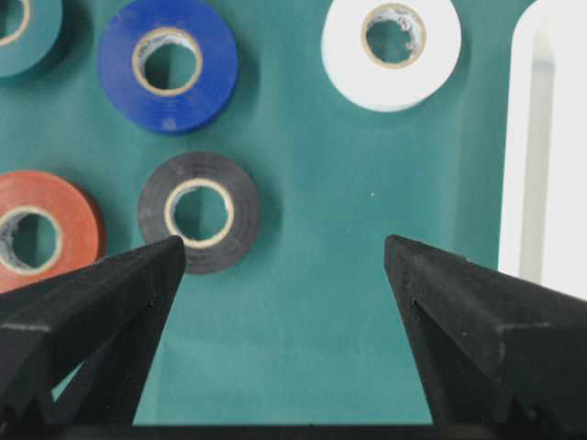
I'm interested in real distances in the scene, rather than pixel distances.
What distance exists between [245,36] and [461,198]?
15.4cm

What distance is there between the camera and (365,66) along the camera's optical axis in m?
0.319

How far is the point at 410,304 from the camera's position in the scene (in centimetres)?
13.9

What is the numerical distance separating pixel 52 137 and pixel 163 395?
15.6 centimetres

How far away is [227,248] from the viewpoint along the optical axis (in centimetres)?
31.9

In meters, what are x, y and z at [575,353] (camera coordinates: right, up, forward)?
(0.038, -0.016, 0.078)

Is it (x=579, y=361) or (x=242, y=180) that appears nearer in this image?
(x=579, y=361)

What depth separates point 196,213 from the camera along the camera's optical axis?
334mm

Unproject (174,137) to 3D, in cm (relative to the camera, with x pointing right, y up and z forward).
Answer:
(-6.5, 5.1, 33.4)

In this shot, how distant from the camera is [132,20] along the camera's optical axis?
315 mm

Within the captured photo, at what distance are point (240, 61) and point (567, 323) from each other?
28.0cm

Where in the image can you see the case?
[527, 138]

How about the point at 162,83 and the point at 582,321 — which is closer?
the point at 582,321

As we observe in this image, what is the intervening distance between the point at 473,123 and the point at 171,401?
0.764 ft

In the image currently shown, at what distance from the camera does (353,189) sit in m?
0.338

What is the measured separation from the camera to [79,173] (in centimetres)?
33.1

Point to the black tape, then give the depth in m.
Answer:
[199, 212], 0.334 m

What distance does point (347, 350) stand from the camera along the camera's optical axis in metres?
0.338
